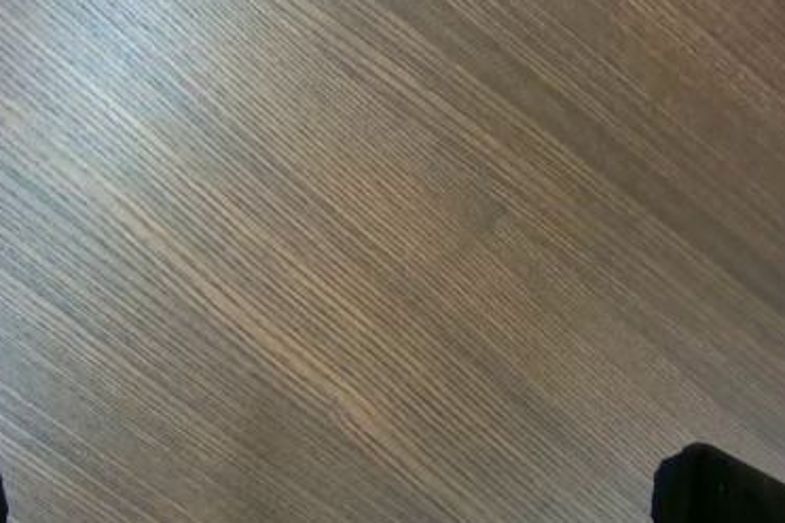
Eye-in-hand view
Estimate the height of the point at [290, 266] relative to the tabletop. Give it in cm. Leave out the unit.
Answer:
0.0
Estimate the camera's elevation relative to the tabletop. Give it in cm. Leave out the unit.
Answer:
24.7
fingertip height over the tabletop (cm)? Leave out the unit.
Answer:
15.3
